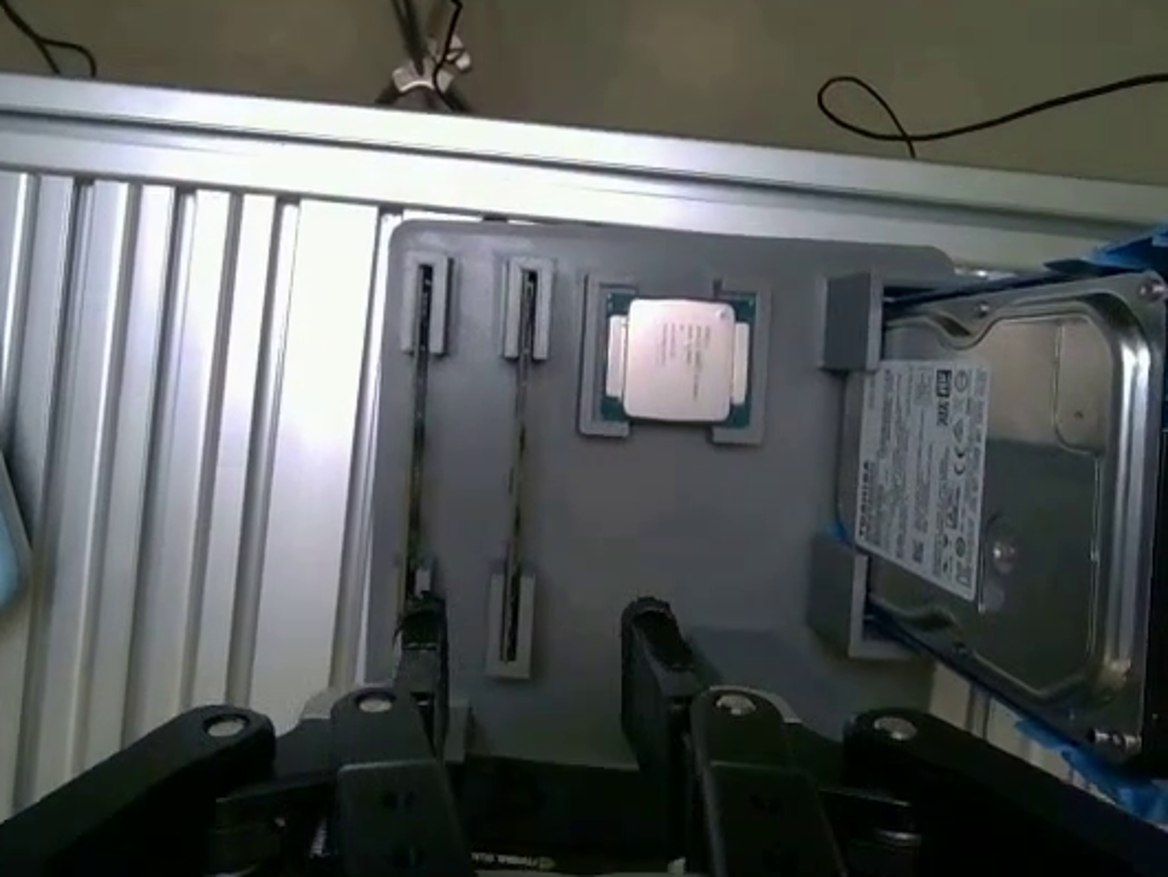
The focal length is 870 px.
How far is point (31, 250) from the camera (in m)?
0.334
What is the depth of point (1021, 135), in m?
1.193
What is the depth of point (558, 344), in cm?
31.6
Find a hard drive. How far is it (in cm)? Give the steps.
Position in the image: (1003, 428)
Opposite edges: (1001, 288), (1004, 698)
Size in pixels = sqrt((1004 - 1001)**2 + (698 - 288)**2) = 410 px
Real size ~ 10.1 cm
Depth = focal length * real size / size in pixels = 870 * 10.1 / 410 = 21.4 cm
